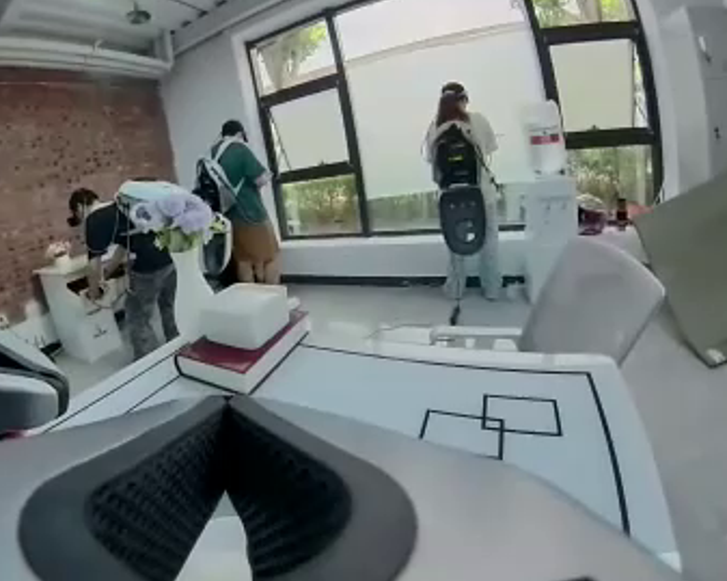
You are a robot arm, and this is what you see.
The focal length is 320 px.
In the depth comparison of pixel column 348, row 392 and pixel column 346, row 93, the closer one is pixel column 348, row 392.
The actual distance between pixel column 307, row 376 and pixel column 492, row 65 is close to 2.95 metres.
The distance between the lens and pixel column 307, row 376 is 0.54 metres.
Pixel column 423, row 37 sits 2.44 metres from the camera.
